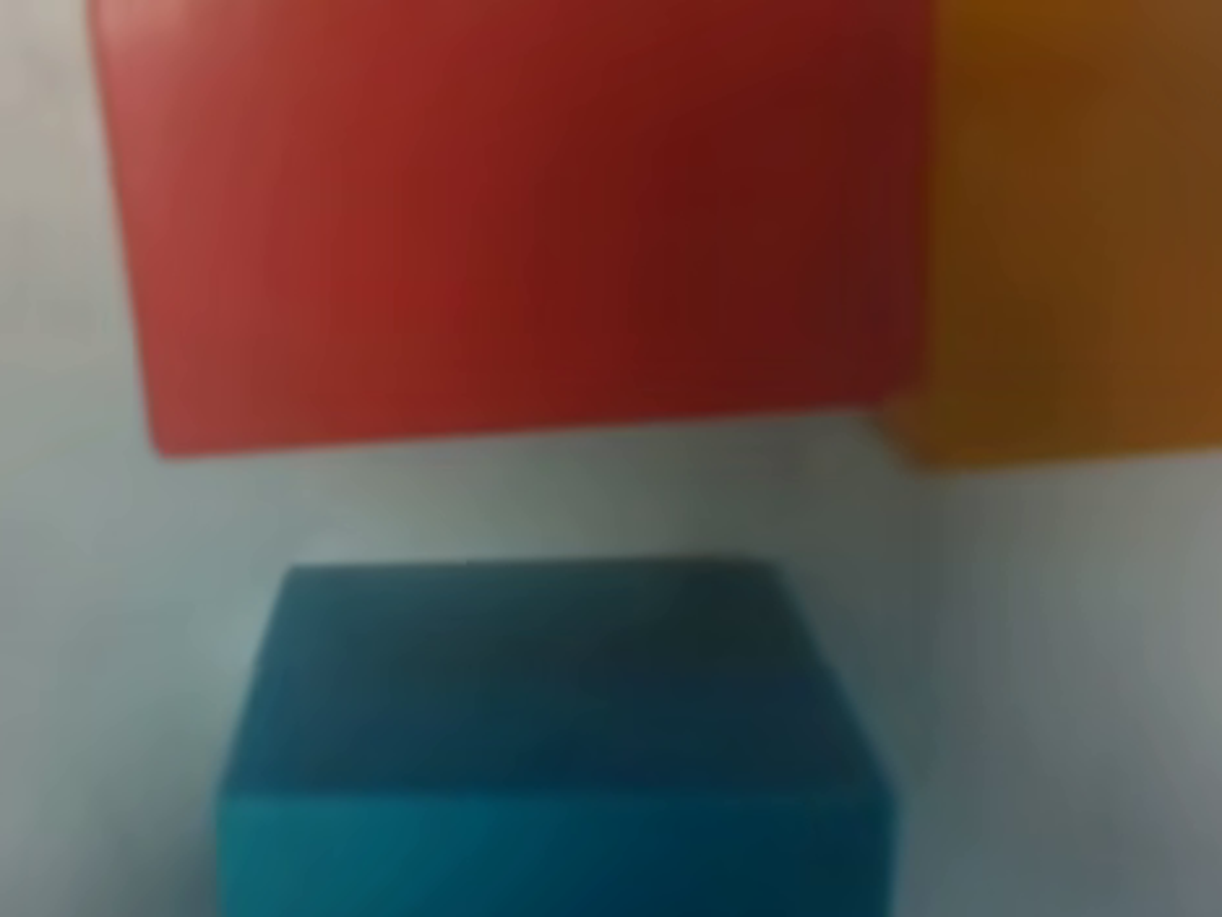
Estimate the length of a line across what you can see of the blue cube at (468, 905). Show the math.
Actual span ≈ 4.0 cm
Edge pixels: (220, 905), (889, 905)
Span in the image = 889 − 220 = 669 px
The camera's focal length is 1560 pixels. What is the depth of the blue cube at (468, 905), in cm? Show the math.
Depth = focal length × actual span ÷ span in the image = 1560 × 4.0 ÷ 669 = 9.3 cm
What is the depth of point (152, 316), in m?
0.09
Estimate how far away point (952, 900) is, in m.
0.14
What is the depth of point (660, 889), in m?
0.09
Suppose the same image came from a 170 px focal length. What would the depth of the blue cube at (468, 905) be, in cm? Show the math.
Depth = focal length × actual span ÷ span in the image = 170 × 4.0 ÷ 669 = 1.0 cm
